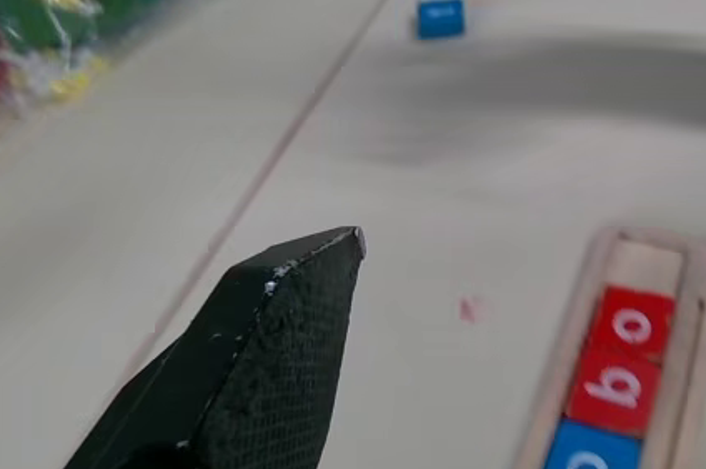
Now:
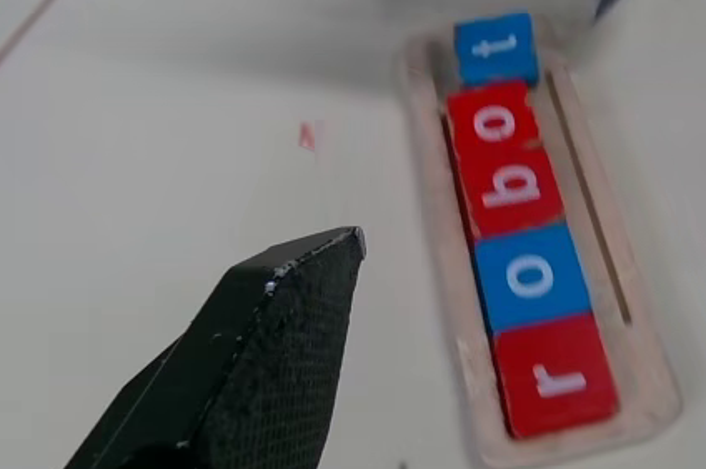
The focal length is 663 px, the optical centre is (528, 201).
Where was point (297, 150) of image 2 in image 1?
[456, 322]
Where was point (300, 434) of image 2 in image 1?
on the gripper
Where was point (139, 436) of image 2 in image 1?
on the gripper
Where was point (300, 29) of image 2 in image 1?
[454, 211]
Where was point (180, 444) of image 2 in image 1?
on the gripper
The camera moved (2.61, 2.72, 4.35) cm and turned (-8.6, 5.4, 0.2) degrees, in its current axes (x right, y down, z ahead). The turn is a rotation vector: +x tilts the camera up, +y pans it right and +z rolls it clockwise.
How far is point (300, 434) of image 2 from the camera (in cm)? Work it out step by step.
In image 1: it moves with the camera, so can't triangulate
Depth ≈ 7.6 cm
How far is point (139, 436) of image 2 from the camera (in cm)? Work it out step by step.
In image 1: it moves with the camera, so can't triangulate
Depth ≈ 5.7 cm
